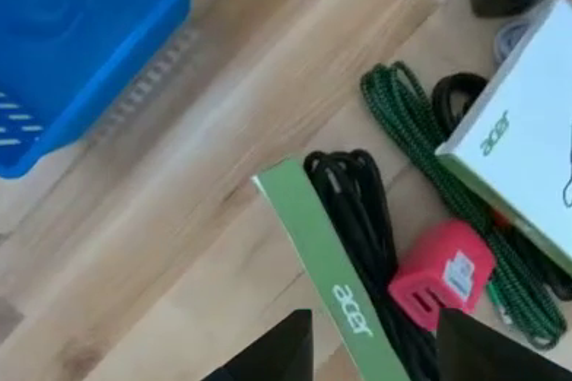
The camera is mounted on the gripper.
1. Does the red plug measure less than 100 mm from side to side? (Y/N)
Y
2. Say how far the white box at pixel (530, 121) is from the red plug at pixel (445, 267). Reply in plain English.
Somewhere around 72 mm.
